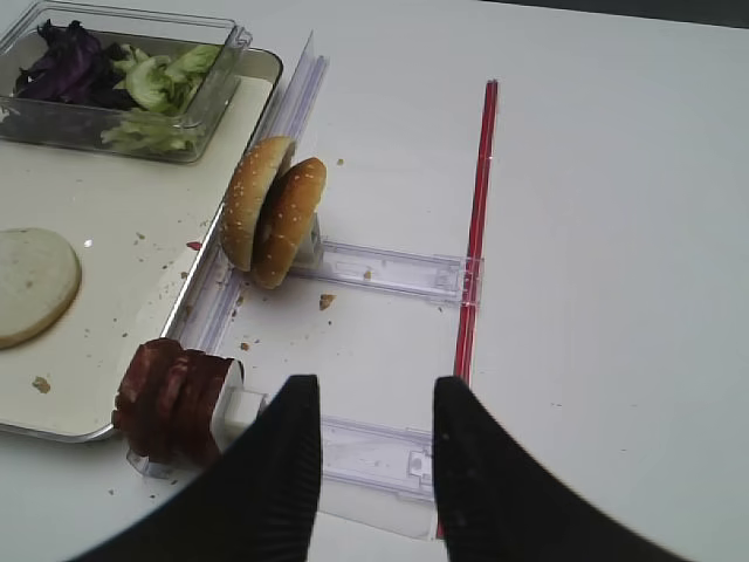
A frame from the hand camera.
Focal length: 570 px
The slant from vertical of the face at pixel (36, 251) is 89 deg.
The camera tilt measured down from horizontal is 56 deg.
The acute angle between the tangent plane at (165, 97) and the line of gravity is 76 deg.
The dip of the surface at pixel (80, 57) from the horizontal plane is 43 deg.
